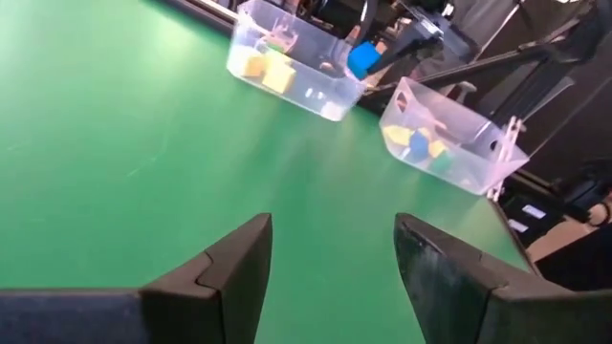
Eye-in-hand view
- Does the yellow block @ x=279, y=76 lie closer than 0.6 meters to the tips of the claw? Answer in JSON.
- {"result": true}
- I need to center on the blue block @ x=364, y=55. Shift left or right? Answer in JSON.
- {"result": "right"}
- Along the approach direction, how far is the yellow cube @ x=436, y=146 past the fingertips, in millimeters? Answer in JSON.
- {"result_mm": 321}
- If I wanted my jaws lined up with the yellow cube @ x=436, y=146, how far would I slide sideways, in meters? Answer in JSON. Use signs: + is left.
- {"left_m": -0.167}
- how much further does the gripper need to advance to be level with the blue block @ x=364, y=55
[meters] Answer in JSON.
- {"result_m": 0.296}
